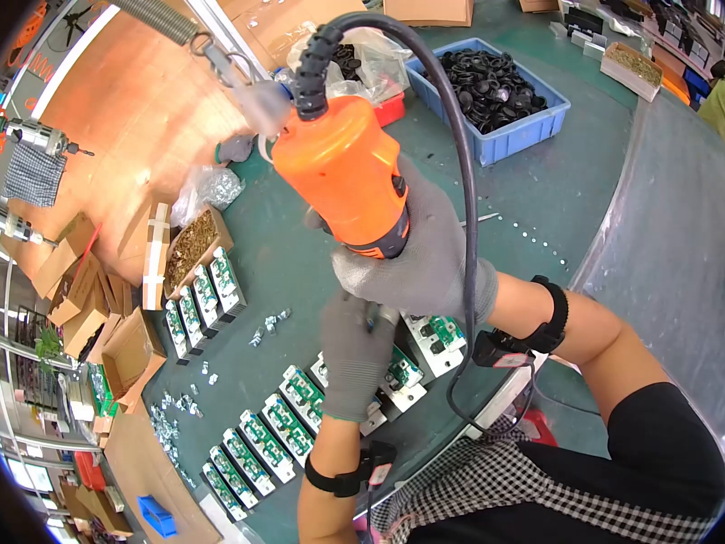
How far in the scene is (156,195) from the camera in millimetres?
626

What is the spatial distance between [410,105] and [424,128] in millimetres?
81

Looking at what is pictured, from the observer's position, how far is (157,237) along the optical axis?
1.565 feet

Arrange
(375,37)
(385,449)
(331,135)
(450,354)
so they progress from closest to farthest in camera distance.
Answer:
(331,135) → (385,449) → (450,354) → (375,37)

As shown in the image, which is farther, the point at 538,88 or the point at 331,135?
the point at 538,88

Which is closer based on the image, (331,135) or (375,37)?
(331,135)

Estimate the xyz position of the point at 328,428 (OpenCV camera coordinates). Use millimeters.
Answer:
(-35, 153, 241)

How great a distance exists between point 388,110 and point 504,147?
0.225 m

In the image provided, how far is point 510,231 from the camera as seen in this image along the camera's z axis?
0.370 meters

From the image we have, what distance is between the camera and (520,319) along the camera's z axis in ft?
0.625

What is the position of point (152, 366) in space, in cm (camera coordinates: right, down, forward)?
(-51.1, 23.1, 50.5)

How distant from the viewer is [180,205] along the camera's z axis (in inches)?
20.86

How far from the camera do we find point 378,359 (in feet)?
0.869

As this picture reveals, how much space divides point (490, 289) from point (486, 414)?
0.286 meters

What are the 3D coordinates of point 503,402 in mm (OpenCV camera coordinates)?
(209, 200, 348)

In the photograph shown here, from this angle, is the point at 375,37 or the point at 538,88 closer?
the point at 538,88

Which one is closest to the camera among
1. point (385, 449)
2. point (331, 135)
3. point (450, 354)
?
point (331, 135)

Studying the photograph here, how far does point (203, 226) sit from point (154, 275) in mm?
167

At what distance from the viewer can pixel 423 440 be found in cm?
32.9

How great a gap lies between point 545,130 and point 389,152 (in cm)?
45.5

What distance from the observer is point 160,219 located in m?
0.518

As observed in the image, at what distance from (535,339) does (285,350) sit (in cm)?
37.6

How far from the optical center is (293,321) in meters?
0.455
